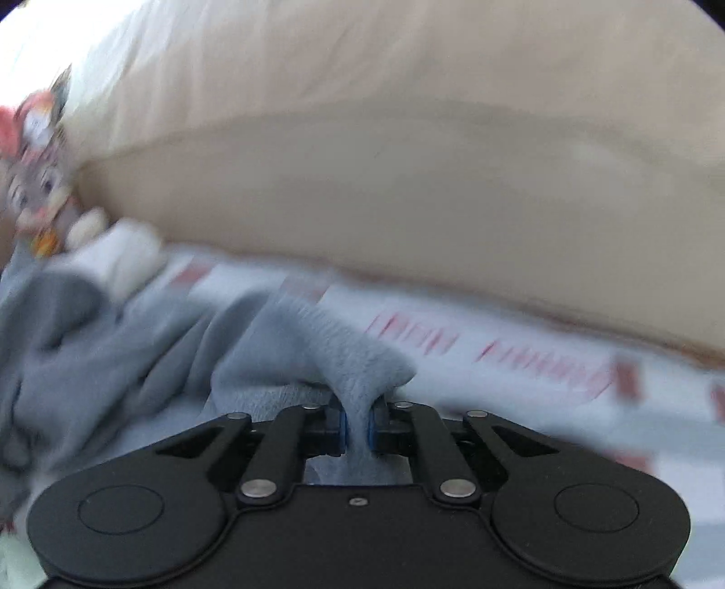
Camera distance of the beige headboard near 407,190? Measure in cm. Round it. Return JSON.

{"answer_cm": 38}

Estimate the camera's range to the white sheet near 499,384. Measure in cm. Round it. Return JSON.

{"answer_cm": 29}

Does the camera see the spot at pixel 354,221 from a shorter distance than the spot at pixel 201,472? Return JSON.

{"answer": false}

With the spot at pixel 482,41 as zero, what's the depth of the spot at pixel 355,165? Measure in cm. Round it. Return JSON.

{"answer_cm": 15}

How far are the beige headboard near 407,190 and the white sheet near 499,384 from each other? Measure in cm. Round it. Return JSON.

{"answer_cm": 24}

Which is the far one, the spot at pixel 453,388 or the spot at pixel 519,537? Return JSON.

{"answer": "spot at pixel 453,388"}

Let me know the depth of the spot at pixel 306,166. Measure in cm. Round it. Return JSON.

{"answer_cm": 41}

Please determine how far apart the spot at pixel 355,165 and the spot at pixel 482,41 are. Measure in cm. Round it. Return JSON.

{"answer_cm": 22}

